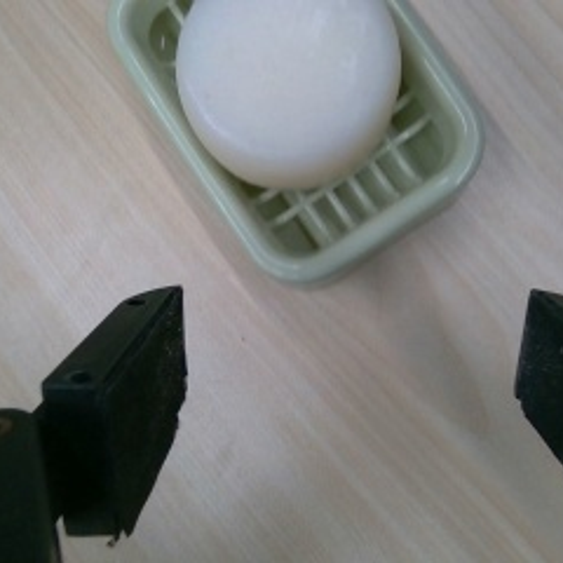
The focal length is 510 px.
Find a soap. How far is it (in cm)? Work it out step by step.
Position in the image: (287, 64)
Edge pixels: (179, 95), (395, 95)
Size in pixels = 395 - 179 = 216 px
Physical size: about 6.2 cm
Distance = focal length * physical size / size in pixels = 510 * 6.2 / 216 = 14.6 cm
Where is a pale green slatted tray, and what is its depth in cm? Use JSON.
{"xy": [308, 231], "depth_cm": 17.8}
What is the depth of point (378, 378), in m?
0.19
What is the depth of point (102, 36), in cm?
20.2
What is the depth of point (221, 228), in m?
0.20
